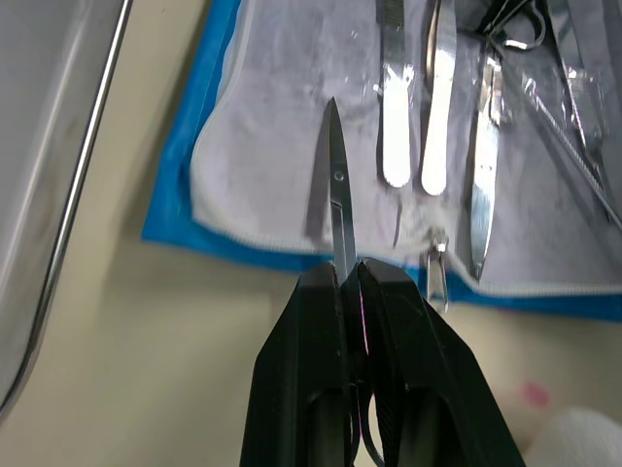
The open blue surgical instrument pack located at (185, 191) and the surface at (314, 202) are 1.7 in apart.
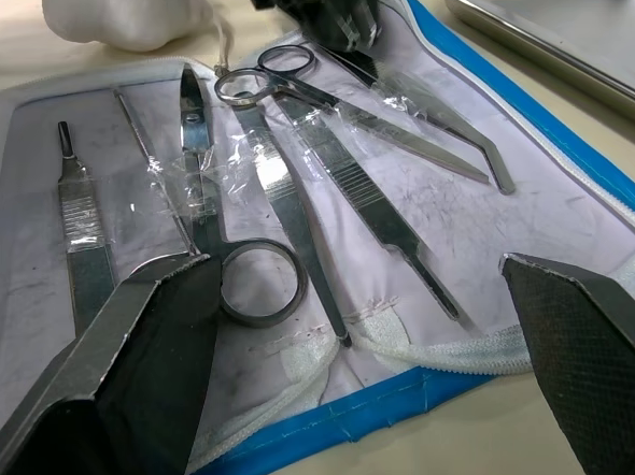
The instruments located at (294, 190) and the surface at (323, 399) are 2.5 in apart.
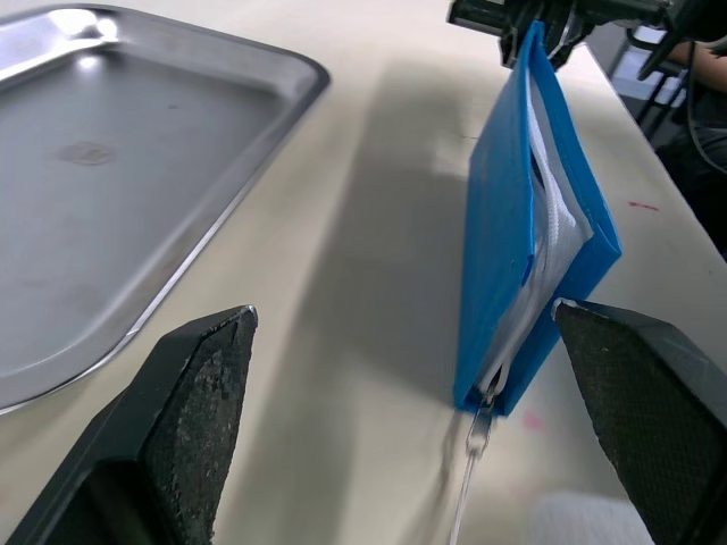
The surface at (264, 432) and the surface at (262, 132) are 8.0 in apart.
